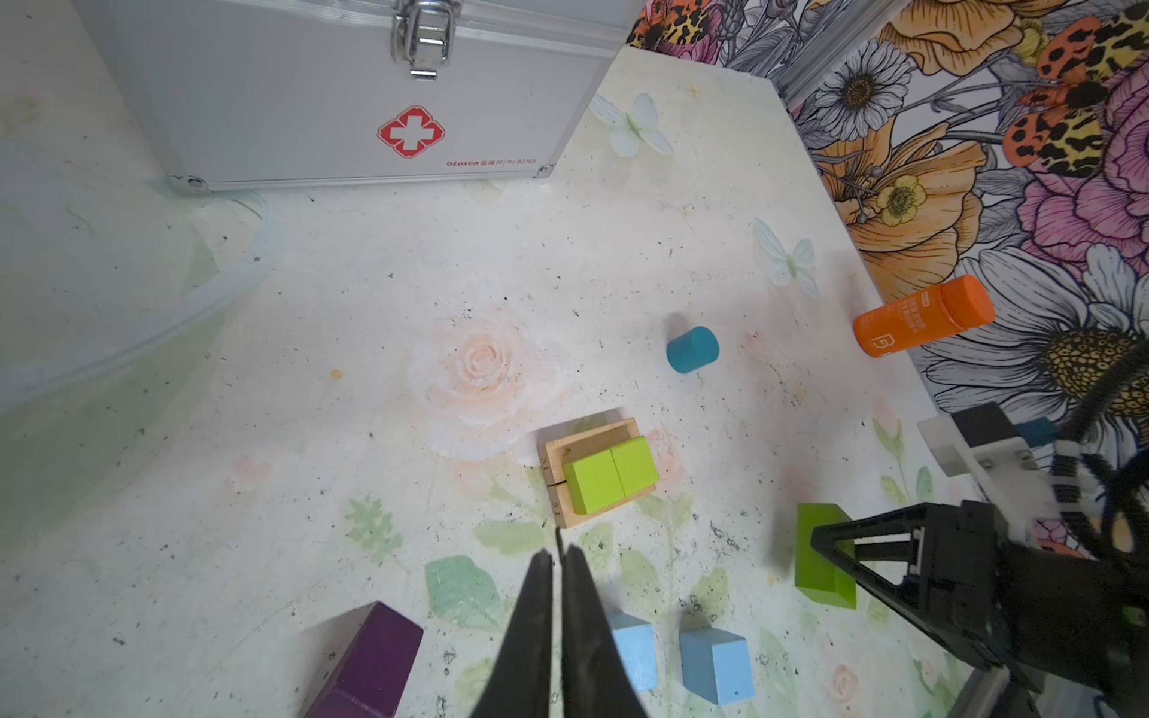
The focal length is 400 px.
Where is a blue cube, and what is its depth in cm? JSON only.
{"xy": [716, 651], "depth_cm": 24.9}
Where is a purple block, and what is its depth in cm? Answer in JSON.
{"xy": [365, 686], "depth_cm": 17.6}
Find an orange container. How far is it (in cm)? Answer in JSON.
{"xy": [951, 307], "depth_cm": 41.0}
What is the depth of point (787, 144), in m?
0.58
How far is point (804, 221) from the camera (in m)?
0.53
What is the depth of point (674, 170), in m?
0.44
